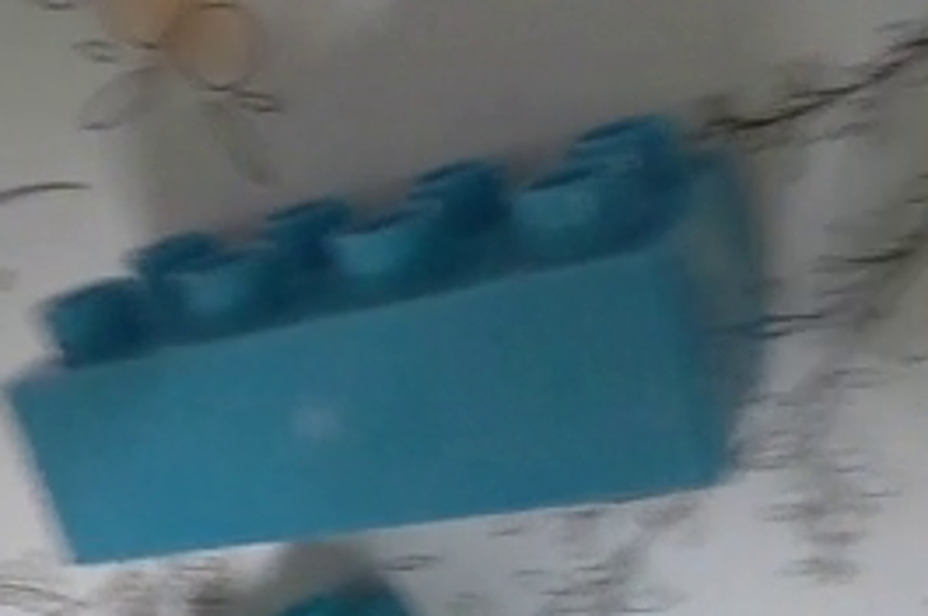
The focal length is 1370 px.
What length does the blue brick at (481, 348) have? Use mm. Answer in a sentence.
The physical length of the blue brick at (481, 348) comes to roughly 67 millimeters.
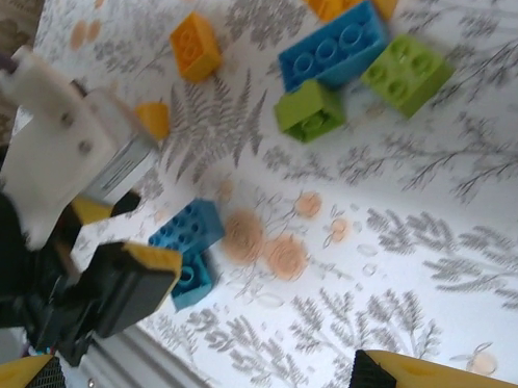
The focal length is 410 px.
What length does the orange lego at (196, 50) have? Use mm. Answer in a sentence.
The physical length of the orange lego at (196, 50) comes to roughly 52 millimeters.
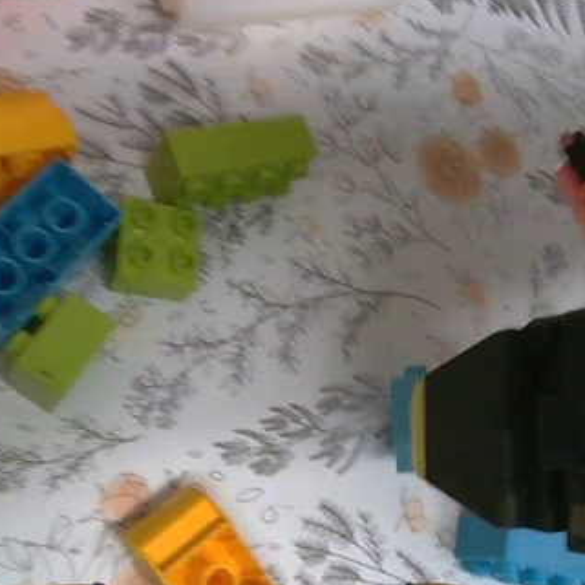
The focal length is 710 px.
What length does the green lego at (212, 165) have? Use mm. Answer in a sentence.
The physical length of the green lego at (212, 165) comes to roughly 69 millimeters.
